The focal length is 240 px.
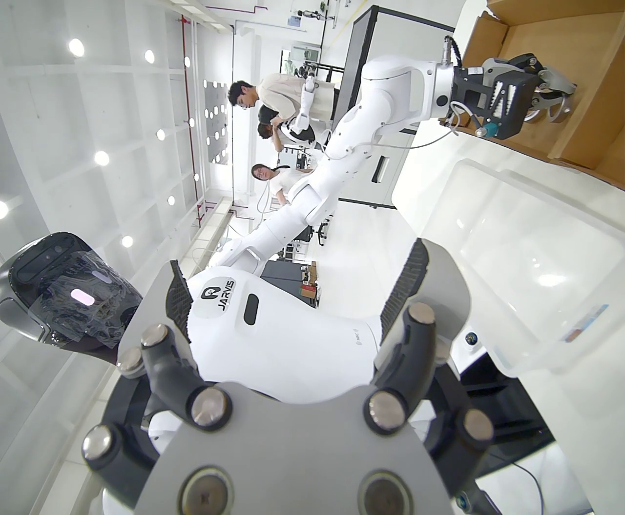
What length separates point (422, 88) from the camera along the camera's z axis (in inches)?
13.64

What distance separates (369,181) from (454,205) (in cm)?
65.1

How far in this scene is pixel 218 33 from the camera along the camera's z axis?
5.054m

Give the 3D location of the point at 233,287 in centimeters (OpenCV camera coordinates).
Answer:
(-12.1, 6.8, 43.2)

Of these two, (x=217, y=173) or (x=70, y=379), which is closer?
(x=70, y=379)

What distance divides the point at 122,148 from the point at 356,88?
177.87 inches

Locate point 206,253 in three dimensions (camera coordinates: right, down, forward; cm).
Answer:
(-237.0, 8.1, 602.9)

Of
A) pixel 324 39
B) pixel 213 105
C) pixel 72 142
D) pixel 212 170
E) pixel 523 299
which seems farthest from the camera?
pixel 212 170

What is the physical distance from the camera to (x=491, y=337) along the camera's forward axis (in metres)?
0.348

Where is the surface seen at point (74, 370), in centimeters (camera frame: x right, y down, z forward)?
(-336.9, 182.0, 339.3)

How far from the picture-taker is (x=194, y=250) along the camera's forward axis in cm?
602.3

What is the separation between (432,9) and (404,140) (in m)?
1.856

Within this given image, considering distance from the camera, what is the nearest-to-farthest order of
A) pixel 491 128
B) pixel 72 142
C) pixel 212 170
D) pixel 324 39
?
pixel 491 128 → pixel 72 142 → pixel 324 39 → pixel 212 170

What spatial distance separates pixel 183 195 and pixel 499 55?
641.3 centimetres

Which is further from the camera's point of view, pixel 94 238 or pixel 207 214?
pixel 207 214

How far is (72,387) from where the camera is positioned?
11.043 ft

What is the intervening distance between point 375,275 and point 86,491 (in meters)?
5.064

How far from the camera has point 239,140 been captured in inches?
238.98

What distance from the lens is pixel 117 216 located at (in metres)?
3.961

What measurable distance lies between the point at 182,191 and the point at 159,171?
0.960 metres

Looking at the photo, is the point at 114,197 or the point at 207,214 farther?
the point at 207,214

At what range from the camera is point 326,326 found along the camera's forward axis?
475 millimetres

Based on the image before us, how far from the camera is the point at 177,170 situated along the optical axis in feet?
17.742
